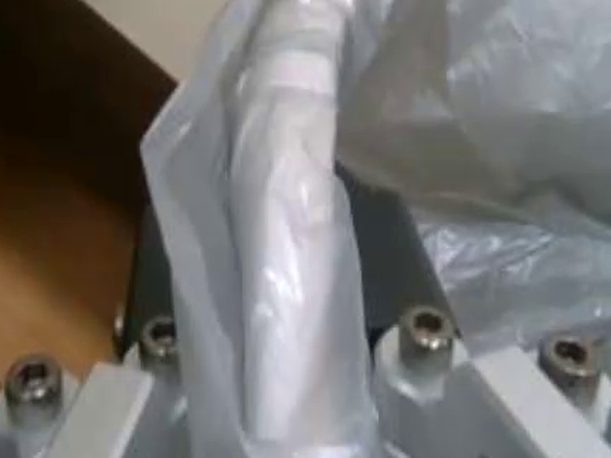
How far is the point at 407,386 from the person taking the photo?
102 millimetres

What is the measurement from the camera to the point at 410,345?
0.104 m

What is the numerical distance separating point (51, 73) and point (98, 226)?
15.6 centimetres

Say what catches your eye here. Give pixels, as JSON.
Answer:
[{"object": "garbage bag", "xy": [604, 81]}]

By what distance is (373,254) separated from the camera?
0.121 m

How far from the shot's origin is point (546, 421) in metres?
0.085

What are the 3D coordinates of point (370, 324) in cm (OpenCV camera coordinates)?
(1.0, 1.1, 11.0)

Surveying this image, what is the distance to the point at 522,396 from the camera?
0.088 metres

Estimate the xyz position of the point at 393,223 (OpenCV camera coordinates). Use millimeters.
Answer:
(15, -1, 128)

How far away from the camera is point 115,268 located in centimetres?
57.9

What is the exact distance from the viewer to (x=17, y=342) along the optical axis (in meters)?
0.473

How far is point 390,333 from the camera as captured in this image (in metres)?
0.108
